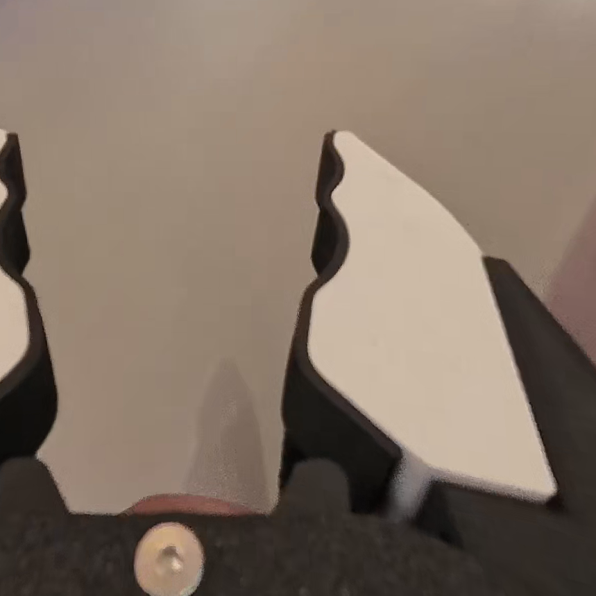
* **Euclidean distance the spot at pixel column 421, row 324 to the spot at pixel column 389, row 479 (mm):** 21
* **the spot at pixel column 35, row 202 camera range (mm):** 262
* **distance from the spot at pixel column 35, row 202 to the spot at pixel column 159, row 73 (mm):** 107
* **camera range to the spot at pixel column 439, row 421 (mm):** 75
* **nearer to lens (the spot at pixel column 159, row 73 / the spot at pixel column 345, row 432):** spot at pixel column 345, row 432
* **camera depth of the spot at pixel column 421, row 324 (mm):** 86
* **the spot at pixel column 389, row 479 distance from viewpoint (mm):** 74
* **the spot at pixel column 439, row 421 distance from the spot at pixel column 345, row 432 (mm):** 11
